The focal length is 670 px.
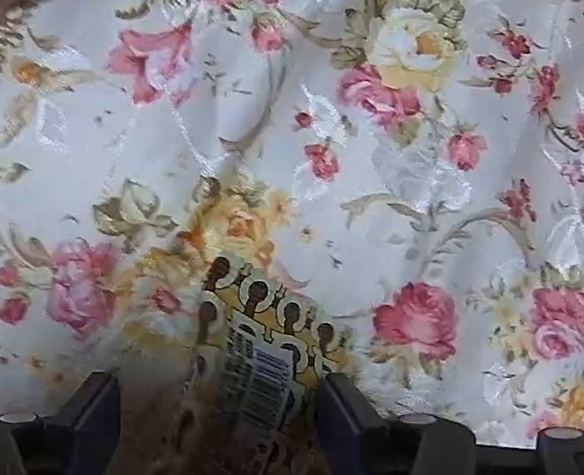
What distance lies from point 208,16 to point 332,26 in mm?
38

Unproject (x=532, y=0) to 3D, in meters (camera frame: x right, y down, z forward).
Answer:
(0.091, -0.087, 0.227)

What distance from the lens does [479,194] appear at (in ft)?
0.659

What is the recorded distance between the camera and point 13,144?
177mm

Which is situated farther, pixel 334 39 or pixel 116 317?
pixel 334 39

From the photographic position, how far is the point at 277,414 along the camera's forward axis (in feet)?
0.562

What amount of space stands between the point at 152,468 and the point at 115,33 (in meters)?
0.123

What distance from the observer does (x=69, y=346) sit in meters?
0.170

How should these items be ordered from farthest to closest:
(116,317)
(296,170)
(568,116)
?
(568,116), (296,170), (116,317)

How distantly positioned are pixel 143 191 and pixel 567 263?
0.140m

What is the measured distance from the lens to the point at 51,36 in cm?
18.1

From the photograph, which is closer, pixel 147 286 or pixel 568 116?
pixel 147 286

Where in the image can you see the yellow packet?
(264, 357)

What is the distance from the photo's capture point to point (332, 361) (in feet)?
0.600

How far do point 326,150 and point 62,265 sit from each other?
3.31 inches

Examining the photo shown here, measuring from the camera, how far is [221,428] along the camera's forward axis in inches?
6.74

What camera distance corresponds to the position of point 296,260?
0.621ft

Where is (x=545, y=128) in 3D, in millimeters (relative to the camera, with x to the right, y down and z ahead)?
(89, -38, 220)
